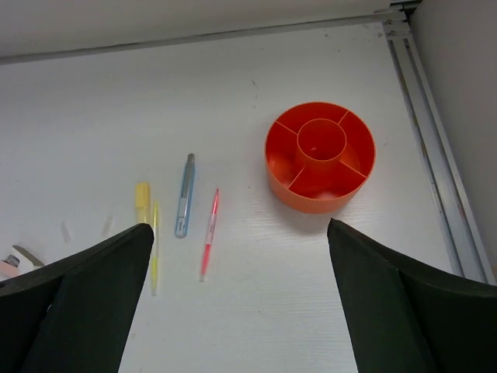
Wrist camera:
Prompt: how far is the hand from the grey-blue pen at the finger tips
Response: Looks like 37.6 centimetres.

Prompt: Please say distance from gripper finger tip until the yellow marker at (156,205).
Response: It measures 38.1 centimetres.

